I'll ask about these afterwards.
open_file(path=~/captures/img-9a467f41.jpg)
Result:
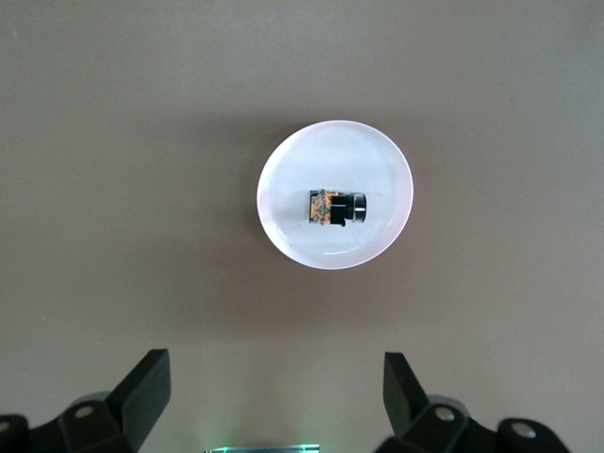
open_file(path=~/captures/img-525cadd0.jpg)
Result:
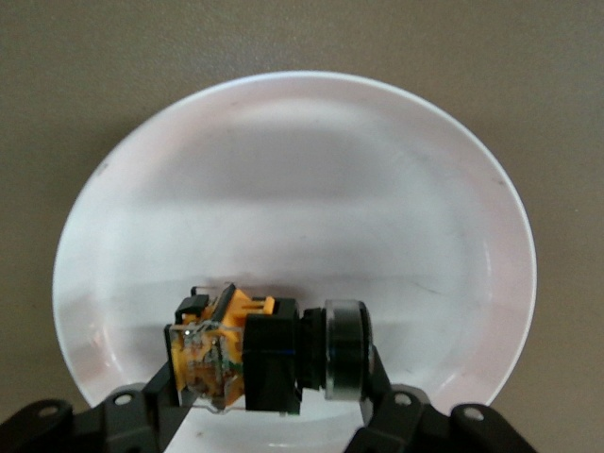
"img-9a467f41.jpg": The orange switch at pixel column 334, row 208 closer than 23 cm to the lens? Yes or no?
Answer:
No
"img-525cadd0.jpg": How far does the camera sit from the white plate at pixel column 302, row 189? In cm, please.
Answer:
Around 13.8 cm
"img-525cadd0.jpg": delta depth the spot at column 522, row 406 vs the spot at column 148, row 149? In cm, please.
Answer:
Around 5.4 cm
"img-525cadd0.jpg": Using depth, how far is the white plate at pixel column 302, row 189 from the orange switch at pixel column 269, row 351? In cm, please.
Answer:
Around 6.1 cm
